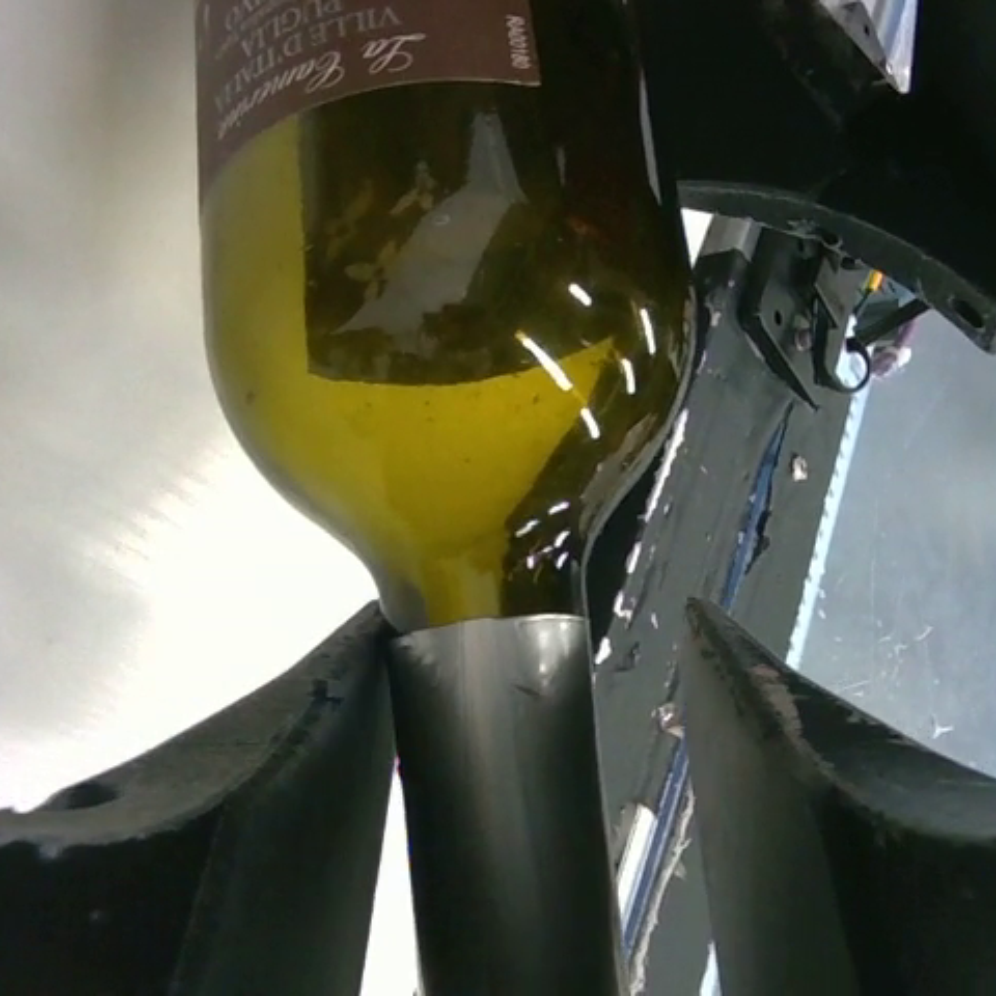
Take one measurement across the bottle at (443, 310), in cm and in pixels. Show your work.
Real size ≈ 6.4 cm
Endpoints: (209, 318), (688, 303)
Size in the image = sqrt((688 - 209)^2 + (318 - 303)^2) = 479 px
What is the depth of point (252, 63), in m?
0.116
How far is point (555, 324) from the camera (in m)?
0.109
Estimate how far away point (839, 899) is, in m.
0.064
